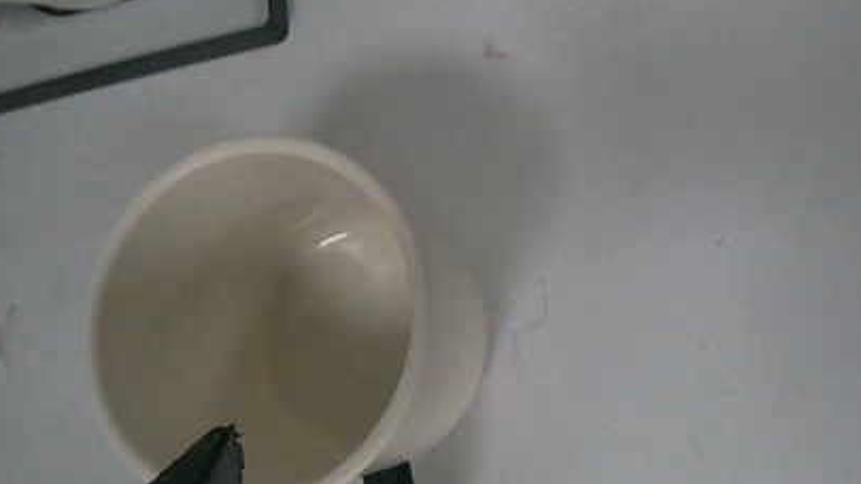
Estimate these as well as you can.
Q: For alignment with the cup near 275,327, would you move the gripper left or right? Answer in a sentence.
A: Pretty sure it's left.
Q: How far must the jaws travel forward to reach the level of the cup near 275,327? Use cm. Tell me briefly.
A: Looks like 16.8cm.
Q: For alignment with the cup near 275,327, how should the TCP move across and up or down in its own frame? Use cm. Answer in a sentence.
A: You'd move 8.2cm to the left and 10.7cm down.
